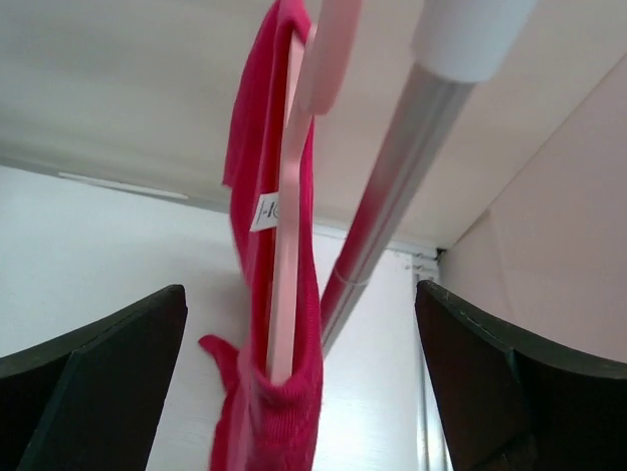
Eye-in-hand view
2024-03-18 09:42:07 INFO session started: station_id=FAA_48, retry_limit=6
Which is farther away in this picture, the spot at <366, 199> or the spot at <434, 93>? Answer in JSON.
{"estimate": "spot at <366, 199>"}
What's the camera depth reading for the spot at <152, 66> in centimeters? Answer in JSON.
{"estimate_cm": 56.3}
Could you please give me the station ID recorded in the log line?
FAA_48
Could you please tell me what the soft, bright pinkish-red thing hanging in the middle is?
It is a piece of cloth or a garment.
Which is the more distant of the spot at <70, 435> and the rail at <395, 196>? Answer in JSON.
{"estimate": "rail at <395, 196>"}
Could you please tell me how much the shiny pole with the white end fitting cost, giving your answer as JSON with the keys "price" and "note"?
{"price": null, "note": "I can't tell the price of the pole from the photo."}
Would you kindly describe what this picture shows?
A pinkish-red piece of fabric hangs on a pale strip beside a shiny metal pole, with a white surface behind and two dark gripper fingers at the sides.
